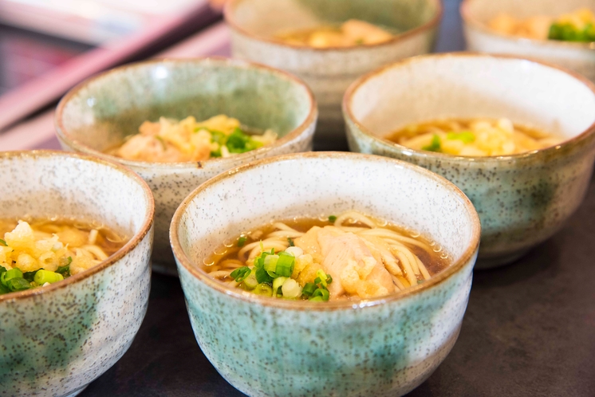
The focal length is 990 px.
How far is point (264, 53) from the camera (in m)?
0.54
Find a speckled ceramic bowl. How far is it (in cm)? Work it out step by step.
Location: (185, 99)
Edges: (58, 135), (314, 106)
Span in the image = sqrt((314 - 58)^2 + (135 - 106)^2) = 258 px
Real span ≈ 13.7 cm
Depth = focal length * real span / span in the image = 990 * 13.7 / 258 = 52.6 cm
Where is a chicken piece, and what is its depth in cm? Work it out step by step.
Location: (352, 265)
Edges: (317, 232), (385, 294)
Span in the image = sqrt((385 - 317)^2 + (294 - 232)^2) = 92 px
Real span ≈ 3.6 cm
Depth = focal length * real span / span in the image = 990 * 3.6 / 92 = 38.7 cm
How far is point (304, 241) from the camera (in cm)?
41.8
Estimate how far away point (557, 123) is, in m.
0.53
